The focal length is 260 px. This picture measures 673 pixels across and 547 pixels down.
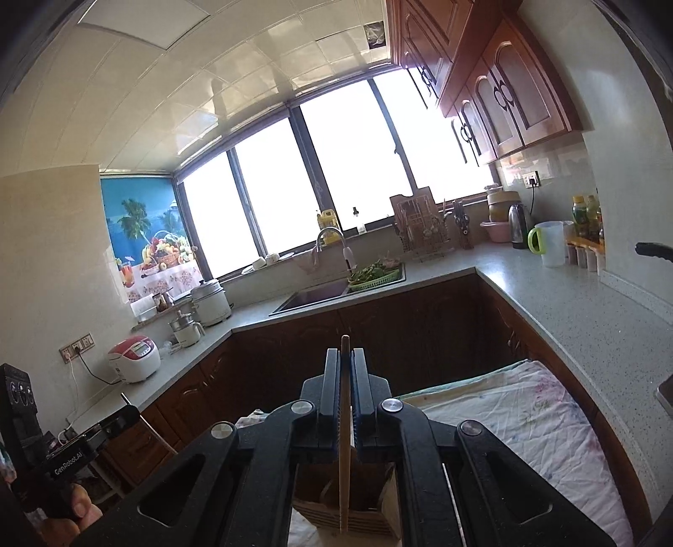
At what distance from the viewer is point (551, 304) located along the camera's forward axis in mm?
548

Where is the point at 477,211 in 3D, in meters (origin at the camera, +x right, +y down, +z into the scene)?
(0.862, -0.494, 1.442)

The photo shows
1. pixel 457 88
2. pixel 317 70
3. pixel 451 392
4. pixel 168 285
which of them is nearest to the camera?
pixel 451 392

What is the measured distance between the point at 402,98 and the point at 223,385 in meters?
2.30

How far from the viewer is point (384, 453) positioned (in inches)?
2.59

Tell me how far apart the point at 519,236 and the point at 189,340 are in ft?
6.42

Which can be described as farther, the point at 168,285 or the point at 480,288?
the point at 168,285

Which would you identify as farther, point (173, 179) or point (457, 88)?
point (173, 179)

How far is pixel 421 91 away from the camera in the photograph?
50.17 inches

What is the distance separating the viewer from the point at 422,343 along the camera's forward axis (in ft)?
4.16

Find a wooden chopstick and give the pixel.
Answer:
(344,471)

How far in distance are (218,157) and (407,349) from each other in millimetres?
2201

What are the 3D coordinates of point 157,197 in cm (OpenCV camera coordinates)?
(-165.6, -81.9, 178.4)

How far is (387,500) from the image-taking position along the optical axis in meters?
0.21

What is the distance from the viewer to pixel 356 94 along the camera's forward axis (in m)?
1.59

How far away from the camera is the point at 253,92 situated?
1.37 meters

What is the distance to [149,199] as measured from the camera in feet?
5.59

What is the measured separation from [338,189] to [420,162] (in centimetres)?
64.9
